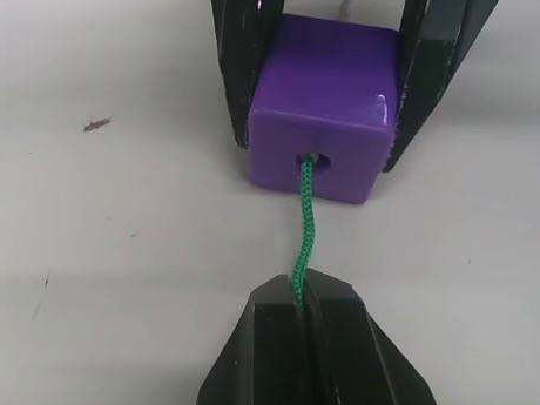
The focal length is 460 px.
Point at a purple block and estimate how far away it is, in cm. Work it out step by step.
Location: (326, 94)
Opposite edges: (255, 97), (394, 120)
Size in pixels = √((394 - 255)² + (120 - 97)²) = 141 px
True size ≈ 2.8 cm
Depth = focal length × true size / size in pixels = 460 × 2.8 / 141 = 9.1 cm
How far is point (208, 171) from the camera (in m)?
0.12
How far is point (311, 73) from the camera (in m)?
0.10
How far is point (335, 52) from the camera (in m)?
0.10
